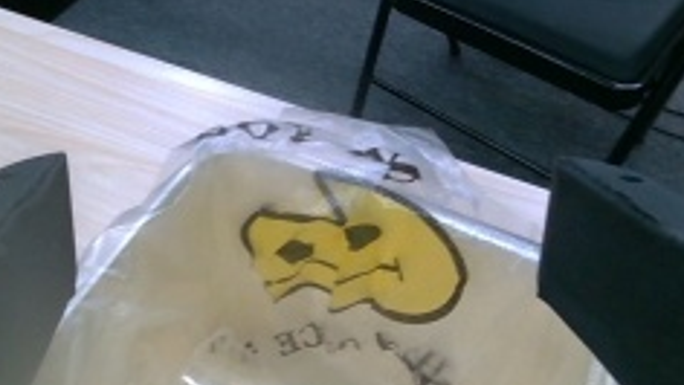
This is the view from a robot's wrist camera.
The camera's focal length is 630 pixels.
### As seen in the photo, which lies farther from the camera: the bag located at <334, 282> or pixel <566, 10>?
pixel <566, 10>

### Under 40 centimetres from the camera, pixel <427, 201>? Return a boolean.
true

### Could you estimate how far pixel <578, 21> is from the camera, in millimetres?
943 millimetres

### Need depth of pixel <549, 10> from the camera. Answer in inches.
37.6 inches

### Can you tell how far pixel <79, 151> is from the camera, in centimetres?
43.4 centimetres

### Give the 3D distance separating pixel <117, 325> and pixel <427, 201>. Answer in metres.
0.123 metres

